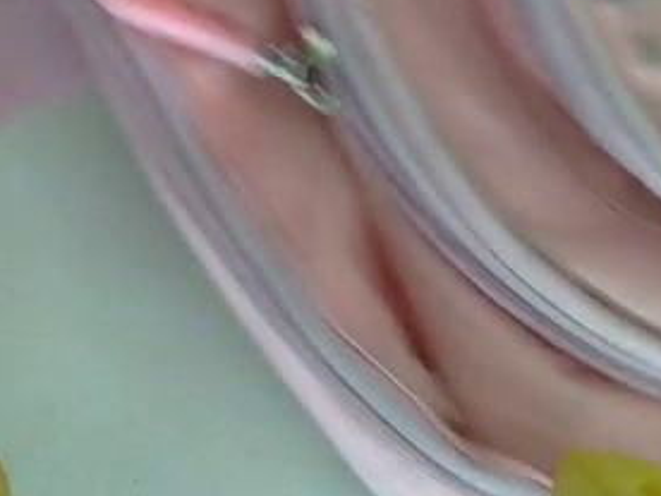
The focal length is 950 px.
Prompt: what's the real distance point [415, 398] to point [472, 128]
Answer in m.
Response: 0.047 metres

Prompt: Taking point [293, 5] as the reference, how far behind it is point [118, 171] in depth, in m?
Response: 0.032 metres

Prompt: how far is it point [293, 5] to point [77, 336]
Answer in m.
Response: 0.079 metres

